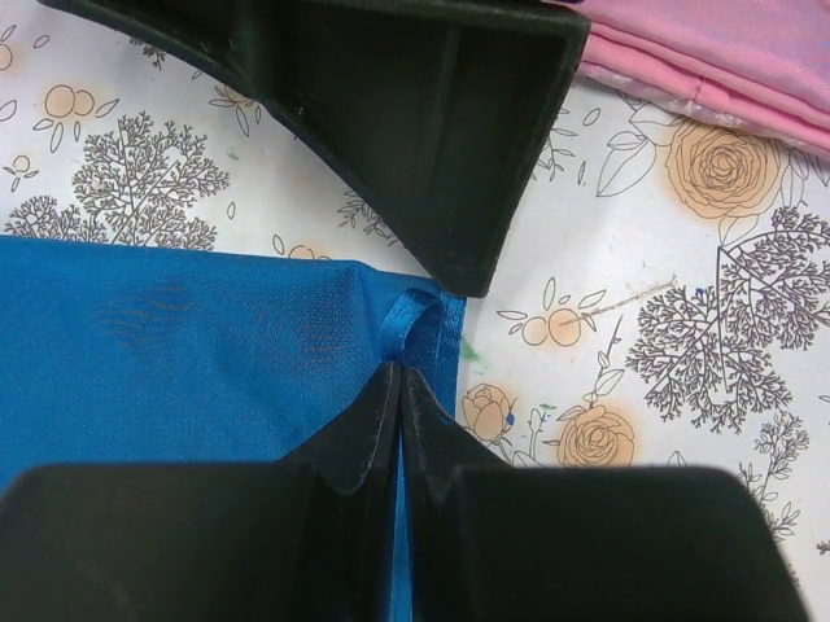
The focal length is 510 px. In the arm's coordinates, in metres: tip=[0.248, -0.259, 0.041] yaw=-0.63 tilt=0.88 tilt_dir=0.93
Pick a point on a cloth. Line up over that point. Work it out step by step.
Cloth: pixel (747, 61)
Spot straight below the gripper: (400, 369)
Offset right in the picture ≈ 0.104 m
Offset up in the picture ≈ 0.095 m
Picture right, in the arm's axes = (cos(yaw), sin(yaw)) = (cos(-0.63), sin(-0.63)) = (0.808, -0.589)
Picture up, in the arm's axes = (-sin(yaw), cos(yaw)) = (0.589, 0.808)
Move = offset right × picture right + offset up × picture up = 0.104 × (0.808, -0.589) + 0.095 × (0.589, 0.808) = (0.140, 0.016) m
Goal = tip + move = (0.248, -0.259) + (0.140, 0.016) = (0.388, -0.243) m
Distance to move = √(0.140² + 0.016²) = 0.141 m
Already lined up (within 0.02 m)? 0.141 ≥ 0.02, so no
